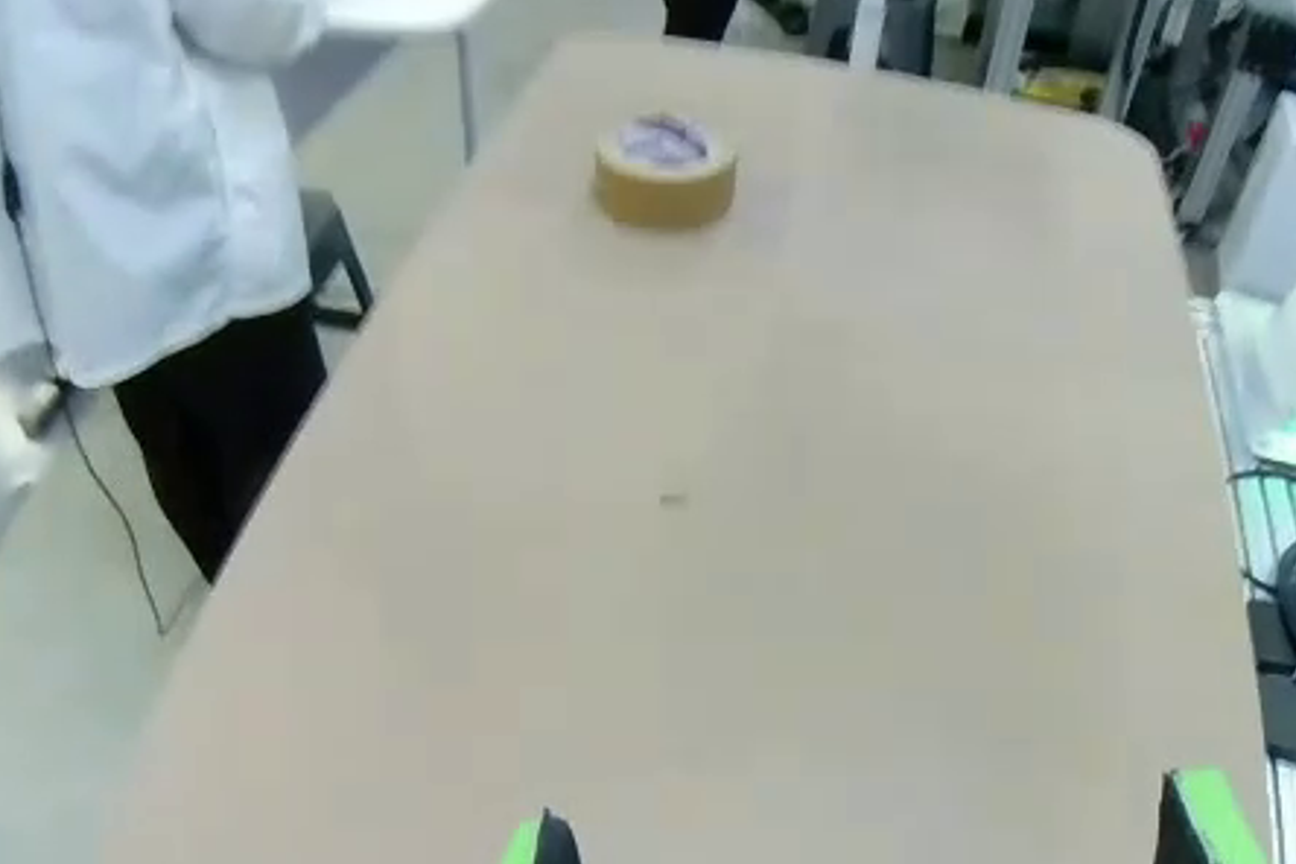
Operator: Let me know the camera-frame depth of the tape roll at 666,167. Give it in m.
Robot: Approx. 0.750 m
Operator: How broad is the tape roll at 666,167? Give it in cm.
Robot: Approx. 10.3 cm
